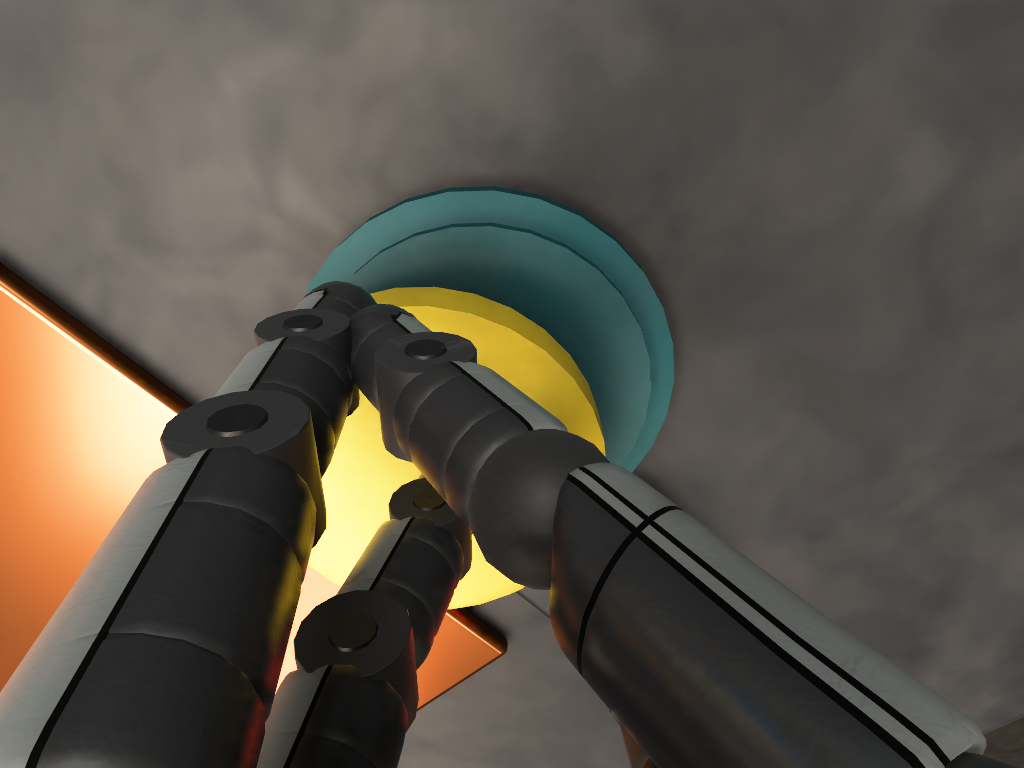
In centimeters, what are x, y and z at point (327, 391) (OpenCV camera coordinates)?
(-2.8, 0.1, 9.6)

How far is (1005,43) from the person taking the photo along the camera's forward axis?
15.6 centimetres

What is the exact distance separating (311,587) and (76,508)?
83 mm

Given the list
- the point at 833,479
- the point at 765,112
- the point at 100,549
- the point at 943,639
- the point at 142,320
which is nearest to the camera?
the point at 100,549

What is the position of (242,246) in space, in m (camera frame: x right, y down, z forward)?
(-0.077, -0.039, 0.184)

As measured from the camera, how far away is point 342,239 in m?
0.182

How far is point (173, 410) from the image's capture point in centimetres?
20.1

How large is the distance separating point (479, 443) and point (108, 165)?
0.515 ft

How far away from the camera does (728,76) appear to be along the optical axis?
161mm

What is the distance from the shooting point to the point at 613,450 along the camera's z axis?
19.9cm

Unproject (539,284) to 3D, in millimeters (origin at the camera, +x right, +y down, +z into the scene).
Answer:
(7, -27, 175)

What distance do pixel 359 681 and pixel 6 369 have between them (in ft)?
0.576

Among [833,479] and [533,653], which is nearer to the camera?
[833,479]

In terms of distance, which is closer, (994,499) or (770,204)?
(770,204)

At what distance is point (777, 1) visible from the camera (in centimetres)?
15.3

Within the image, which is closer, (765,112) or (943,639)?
(765,112)

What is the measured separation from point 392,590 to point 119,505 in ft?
0.529

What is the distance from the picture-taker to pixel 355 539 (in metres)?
0.170

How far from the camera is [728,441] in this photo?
0.692ft

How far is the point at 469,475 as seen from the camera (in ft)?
0.257

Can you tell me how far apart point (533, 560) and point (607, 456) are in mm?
132

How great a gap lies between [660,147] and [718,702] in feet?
0.493

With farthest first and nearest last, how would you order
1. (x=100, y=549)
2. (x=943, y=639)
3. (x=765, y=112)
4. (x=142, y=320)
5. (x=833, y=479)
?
(x=943, y=639), (x=833, y=479), (x=142, y=320), (x=765, y=112), (x=100, y=549)
